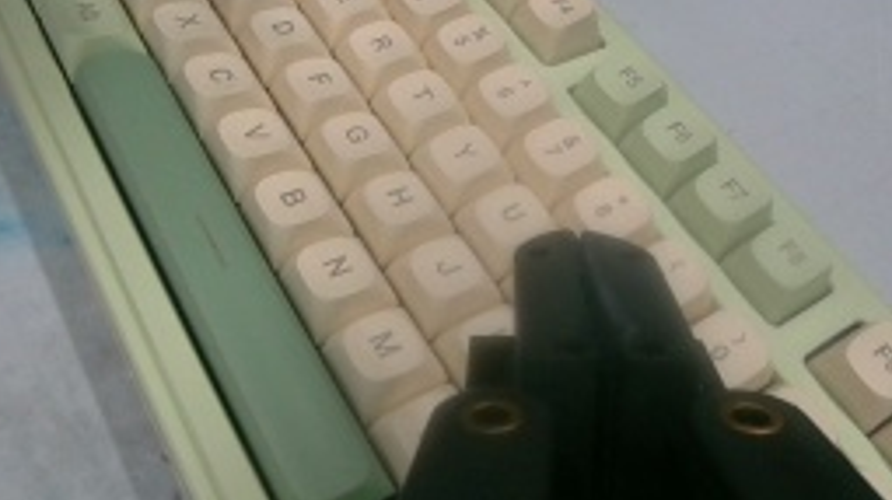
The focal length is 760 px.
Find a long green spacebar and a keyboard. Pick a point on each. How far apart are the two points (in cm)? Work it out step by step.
Long green spacebar: pixel (320, 466), depth ≈ 12.6 cm
Keyboard: pixel (341, 96), depth ≈ 17.0 cm
Offset across the image ≈ 7.2 cm
Depth offset = 17.0 − 12.6 = 4.4 cm
Straight-line distance = √(offset across the image² + depth offset²) = √(7.2² + 4.4²) = 8.4 cm
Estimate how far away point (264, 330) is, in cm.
13.8
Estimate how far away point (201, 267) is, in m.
0.142
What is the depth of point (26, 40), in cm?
17.2
